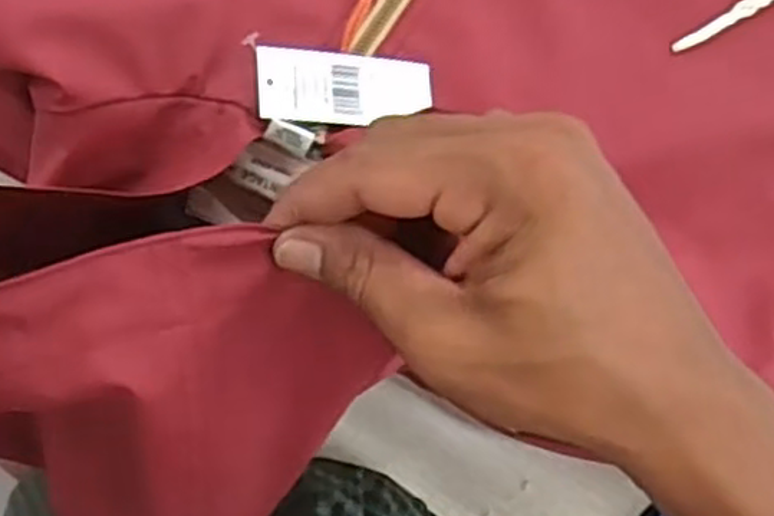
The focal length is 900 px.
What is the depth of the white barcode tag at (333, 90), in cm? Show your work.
Edge pixels: (255, 83), (433, 101)
Actual size ≈ 7.8 cm
Size in pixels = √((433 - 255)² + (101 - 83)²) = 179 px
Depth = focal length · actual size / size in pixels = 900 · 7.8 / 179 = 39.2 cm
